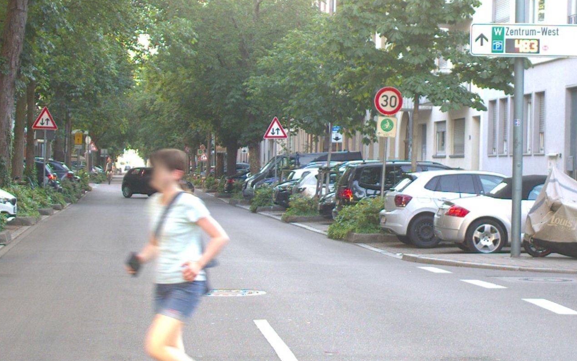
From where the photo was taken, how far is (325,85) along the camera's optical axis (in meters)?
44.5

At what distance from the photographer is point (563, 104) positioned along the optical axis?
4178 centimetres

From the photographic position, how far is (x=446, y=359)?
459 inches

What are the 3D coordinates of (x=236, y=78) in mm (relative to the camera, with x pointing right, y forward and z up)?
(-2183, 64968, 4221)

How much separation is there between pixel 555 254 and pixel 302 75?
29398 millimetres

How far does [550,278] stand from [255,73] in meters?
45.6

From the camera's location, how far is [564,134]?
136 feet

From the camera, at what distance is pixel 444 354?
11949mm

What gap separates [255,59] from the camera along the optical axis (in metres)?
66.7

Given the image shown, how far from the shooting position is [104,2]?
141 ft

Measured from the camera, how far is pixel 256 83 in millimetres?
64934

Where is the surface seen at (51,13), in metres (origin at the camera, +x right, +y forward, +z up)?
(-5.63, 36.90, 3.92)

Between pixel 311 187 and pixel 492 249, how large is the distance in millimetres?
20849

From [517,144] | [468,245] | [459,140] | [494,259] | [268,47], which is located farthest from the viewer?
[268,47]

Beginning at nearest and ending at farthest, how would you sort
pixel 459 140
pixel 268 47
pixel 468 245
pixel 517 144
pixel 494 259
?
pixel 494 259, pixel 468 245, pixel 517 144, pixel 459 140, pixel 268 47

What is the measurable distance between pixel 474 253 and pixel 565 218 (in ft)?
6.13

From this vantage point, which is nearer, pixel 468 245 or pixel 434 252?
pixel 434 252

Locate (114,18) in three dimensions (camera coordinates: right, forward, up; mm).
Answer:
(-5015, 44867, 4647)

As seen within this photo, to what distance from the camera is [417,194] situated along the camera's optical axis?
28.4 metres

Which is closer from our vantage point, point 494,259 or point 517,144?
point 494,259

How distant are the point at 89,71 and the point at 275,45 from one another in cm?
1211

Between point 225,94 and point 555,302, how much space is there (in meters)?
59.8

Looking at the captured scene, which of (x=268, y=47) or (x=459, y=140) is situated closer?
(x=459, y=140)
